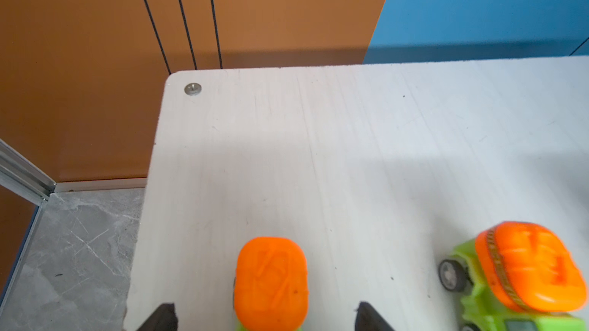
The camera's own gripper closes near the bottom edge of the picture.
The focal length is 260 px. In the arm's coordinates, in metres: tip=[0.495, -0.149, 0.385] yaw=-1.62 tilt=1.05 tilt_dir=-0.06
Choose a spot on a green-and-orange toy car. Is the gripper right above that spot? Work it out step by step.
Green-and-orange toy car: at (521, 330)
Where the gripper would land: (262, 319)
Gap right in the image: about 0.089 m
Gap up in the image: about -0.005 m
Image right, in the arm's axes = (cos(yaw), sin(yaw)) = (cos(-1.62), sin(-1.62)) = (-0.049, -0.999)
Image up, in the arm's axes = (-sin(yaw), cos(yaw)) = (0.999, -0.049)
Move = gap right * image right + gap up * image up = 0.089 * (-0.049, -0.999) + (-0.005) * (0.999, -0.049) = (-0.009, -0.089) m
Goal = tip + move = (0.495, -0.149) + (-0.009, -0.089) = (0.486, -0.238) m
Distance to move = sqrt((-0.009)^2 + (-0.089)^2) = 0.089 m
Lined up (within 0.02 m)? 0.089 >= 0.02, so no
